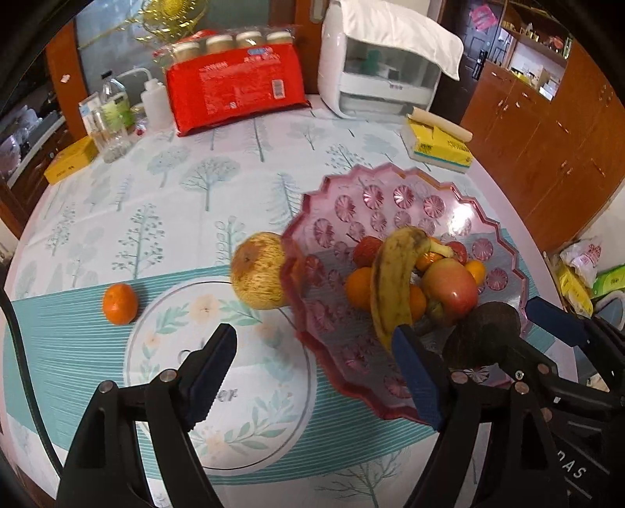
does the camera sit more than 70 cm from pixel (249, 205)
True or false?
false
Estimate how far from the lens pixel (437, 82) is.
About 37.6 cm from the camera.
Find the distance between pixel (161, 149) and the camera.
37.1 cm from the camera.
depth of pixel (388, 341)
The depth is 17.3 cm.
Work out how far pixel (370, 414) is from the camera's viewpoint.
That's 18.8 cm.
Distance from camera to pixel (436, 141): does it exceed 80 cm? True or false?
false
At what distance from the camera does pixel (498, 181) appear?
Around 140.2 cm.
